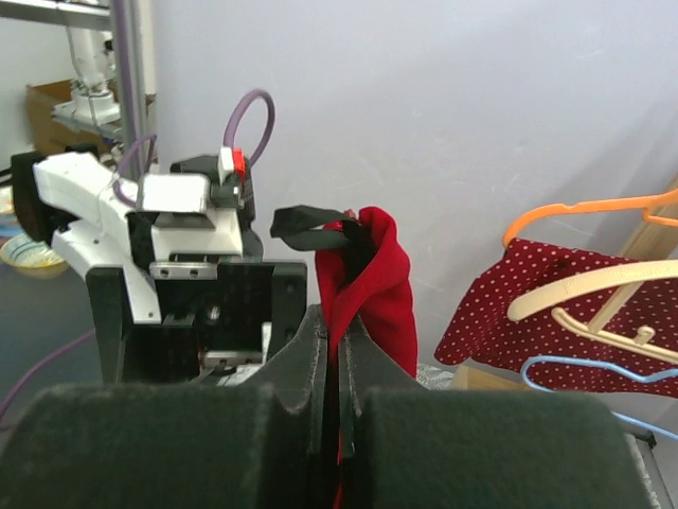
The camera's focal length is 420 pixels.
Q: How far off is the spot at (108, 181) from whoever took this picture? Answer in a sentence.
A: In camera coordinates, the spot at (108, 181) has a depth of 454 mm.
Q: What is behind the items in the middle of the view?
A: A plain, pale wall
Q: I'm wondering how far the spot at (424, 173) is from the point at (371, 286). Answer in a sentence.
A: The segment joining the point at (371, 286) and the spot at (424, 173) has a length of 569 mm.
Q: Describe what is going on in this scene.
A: A dark gripper at the bottom of the view is pinching a piece of red and black fabric, with a black and white robot gripper close by on the left. On the right, several colored hangers are on a wooden rack, along with a dark red cloth with white dots. A pale wall stands behind them, and a bowl and more equipment can be seen at the far left.
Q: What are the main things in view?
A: Robot grippers, red and black fabric, hangers, a dotted cloth, a bowl
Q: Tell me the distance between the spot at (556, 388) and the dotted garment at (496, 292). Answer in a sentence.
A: A straight line from the spot at (556, 388) to the dotted garment at (496, 292) would be 161 mm long.
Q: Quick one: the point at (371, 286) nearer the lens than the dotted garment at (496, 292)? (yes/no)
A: yes
